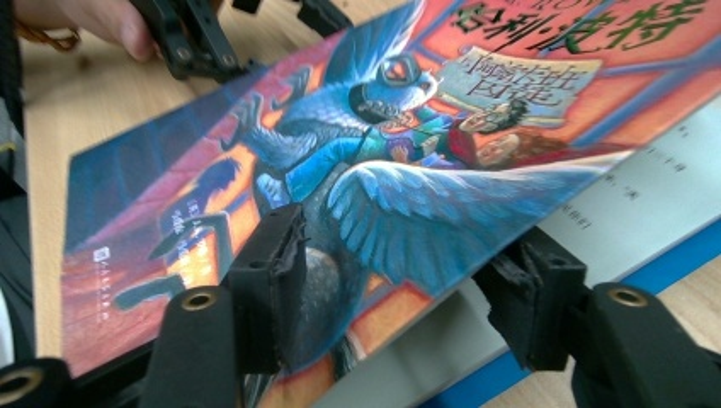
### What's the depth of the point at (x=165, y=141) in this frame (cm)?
around 17.1 centimetres

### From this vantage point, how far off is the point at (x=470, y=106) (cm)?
around 13.1 centimetres

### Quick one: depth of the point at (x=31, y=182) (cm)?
around 23.5 centimetres

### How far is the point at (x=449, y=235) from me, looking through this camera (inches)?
around 3.5 inches

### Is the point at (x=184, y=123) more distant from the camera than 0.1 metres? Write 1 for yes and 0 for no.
1

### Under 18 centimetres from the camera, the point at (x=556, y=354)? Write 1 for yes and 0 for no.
1

